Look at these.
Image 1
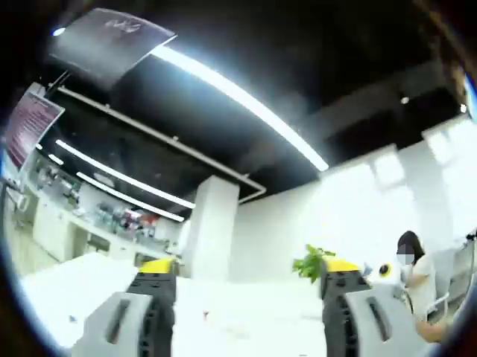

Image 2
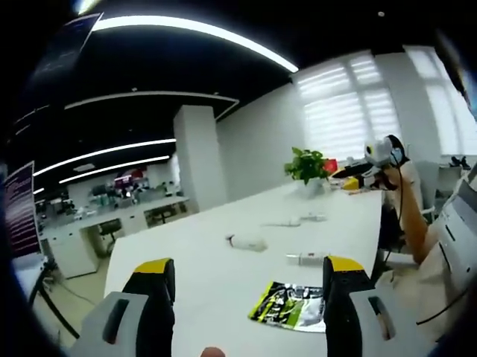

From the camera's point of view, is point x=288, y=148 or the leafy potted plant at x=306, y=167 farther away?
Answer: point x=288, y=148
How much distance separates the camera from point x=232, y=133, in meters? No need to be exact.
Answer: roughly 3.7 m
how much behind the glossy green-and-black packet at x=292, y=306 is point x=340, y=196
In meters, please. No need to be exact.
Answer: roughly 0.7 m
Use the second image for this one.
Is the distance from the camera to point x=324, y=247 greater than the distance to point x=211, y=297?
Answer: yes
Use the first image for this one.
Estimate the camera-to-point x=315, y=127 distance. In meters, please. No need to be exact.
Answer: roughly 2.0 m
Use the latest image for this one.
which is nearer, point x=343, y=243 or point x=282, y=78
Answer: point x=343, y=243
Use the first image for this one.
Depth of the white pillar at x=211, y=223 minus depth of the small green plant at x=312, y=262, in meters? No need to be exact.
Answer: roughly 1.8 m
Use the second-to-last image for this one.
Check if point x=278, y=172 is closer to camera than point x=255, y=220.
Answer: yes
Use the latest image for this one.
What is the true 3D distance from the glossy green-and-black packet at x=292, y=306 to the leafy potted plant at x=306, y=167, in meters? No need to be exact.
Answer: roughly 1.0 m
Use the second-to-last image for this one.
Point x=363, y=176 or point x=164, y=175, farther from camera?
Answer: point x=164, y=175
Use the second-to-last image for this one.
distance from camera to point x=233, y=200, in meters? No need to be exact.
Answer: roughly 3.2 m
